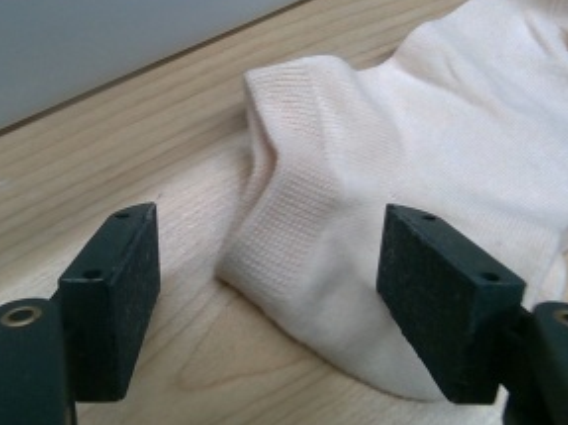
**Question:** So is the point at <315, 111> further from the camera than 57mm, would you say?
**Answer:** yes

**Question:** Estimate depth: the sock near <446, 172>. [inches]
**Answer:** Close to 5.6in.

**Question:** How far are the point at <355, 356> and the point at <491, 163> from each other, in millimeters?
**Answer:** ~79mm

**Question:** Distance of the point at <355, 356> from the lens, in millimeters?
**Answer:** Roughly 109mm from the viewpoint.

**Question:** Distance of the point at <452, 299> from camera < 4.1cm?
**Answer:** no

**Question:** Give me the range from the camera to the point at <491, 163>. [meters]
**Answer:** Its depth is about 0.145m.

